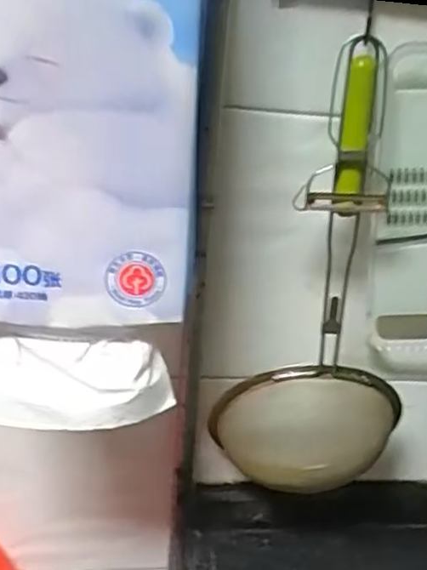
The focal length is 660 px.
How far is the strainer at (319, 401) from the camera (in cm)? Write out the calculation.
Edges: (385, 45), (235, 468)
Real span ≈ 37.5 cm
Span in the image = √((385 - 235)² + (468 - 45)²) = 449 px
Distance from the camera = focal length × real span / span in the image = 660 × 37.5 / 449 = 55.1 cm
